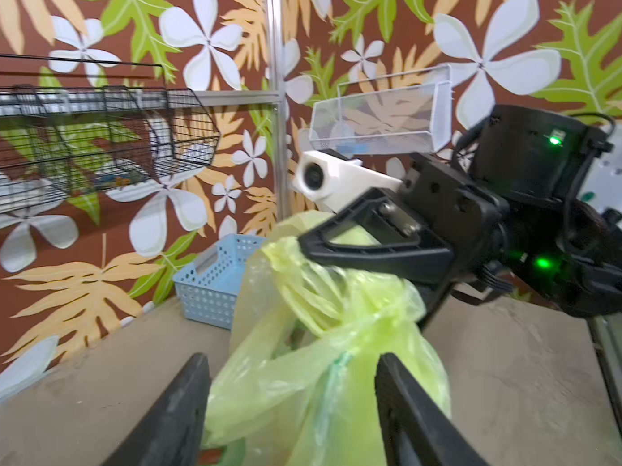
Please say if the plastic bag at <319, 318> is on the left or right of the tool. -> Right, judging by the image.
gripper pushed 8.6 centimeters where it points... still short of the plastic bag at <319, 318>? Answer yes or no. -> No.
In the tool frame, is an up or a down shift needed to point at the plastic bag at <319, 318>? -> Shift down.
